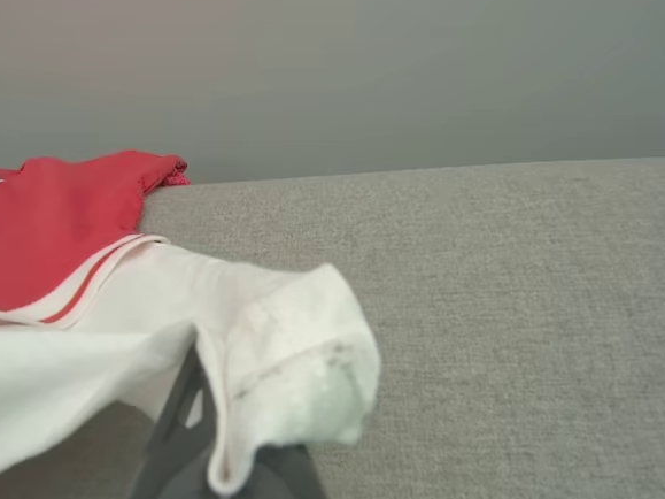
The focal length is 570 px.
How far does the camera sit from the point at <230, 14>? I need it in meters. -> around 0.395 m
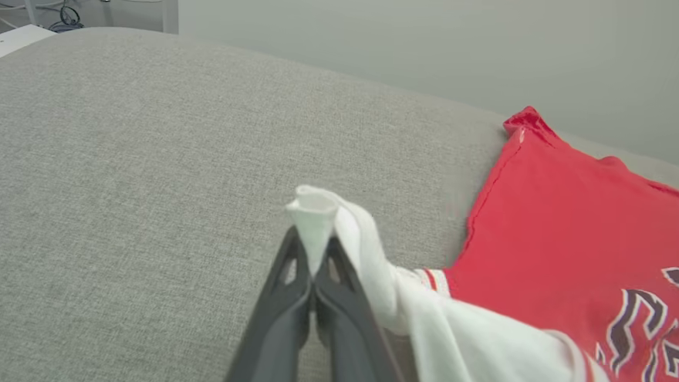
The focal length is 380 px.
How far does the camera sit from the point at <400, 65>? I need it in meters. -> around 0.659 m
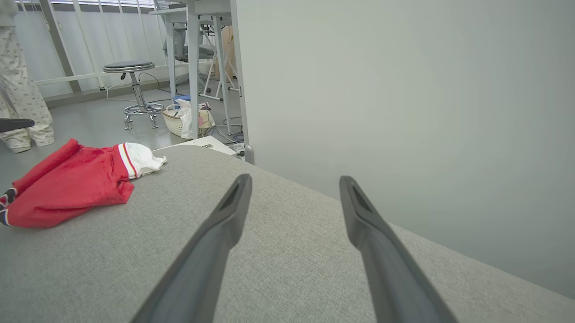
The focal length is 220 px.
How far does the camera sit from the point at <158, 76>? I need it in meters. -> around 2.833 m
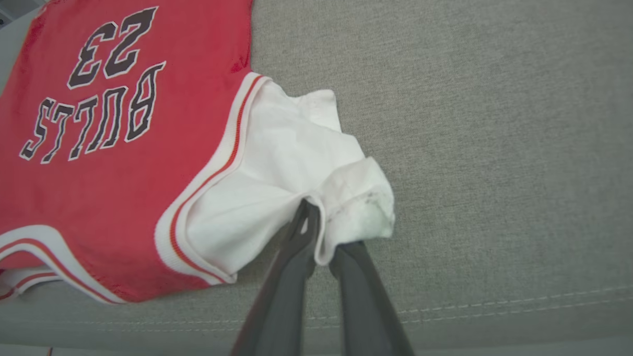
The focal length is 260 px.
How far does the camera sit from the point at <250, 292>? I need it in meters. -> around 0.151 m
